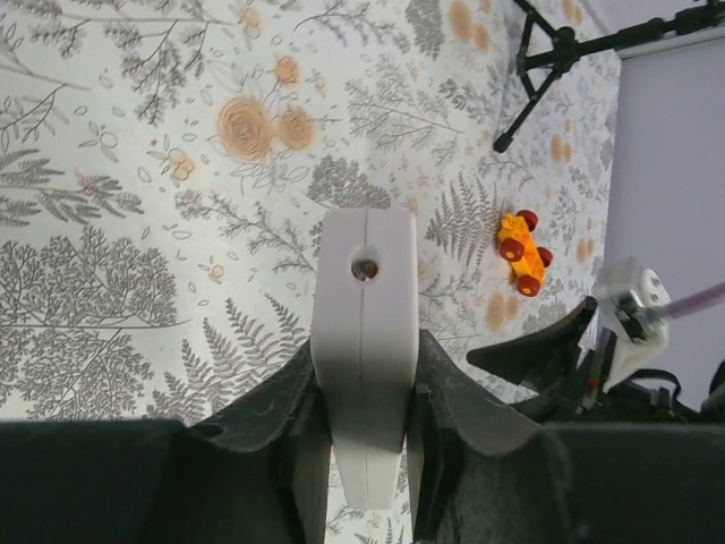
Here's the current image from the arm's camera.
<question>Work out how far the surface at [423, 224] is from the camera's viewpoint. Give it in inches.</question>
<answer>18.0 inches</answer>
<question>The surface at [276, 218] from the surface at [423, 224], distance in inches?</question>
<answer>6.5 inches</answer>
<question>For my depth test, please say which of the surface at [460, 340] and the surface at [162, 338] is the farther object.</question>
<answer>The surface at [460, 340]</answer>
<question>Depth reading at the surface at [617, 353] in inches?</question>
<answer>12.0 inches</answer>
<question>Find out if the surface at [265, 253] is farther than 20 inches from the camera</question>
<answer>No</answer>
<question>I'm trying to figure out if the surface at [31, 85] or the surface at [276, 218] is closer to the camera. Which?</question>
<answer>The surface at [31, 85]</answer>
